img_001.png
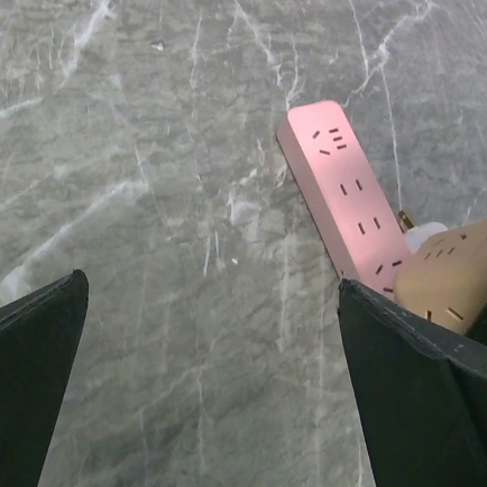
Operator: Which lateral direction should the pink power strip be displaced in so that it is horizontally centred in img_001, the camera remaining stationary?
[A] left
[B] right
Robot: A
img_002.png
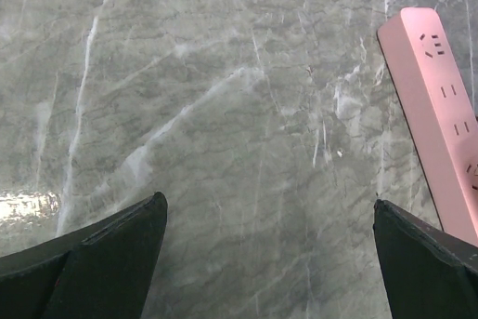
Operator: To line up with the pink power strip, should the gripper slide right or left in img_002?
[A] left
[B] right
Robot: B
